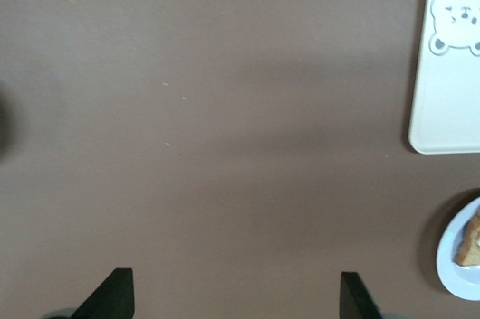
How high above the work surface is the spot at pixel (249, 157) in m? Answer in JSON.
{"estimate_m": 0.000}
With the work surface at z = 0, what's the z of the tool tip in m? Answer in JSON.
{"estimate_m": 0.367}
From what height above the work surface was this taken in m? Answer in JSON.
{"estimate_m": 0.508}
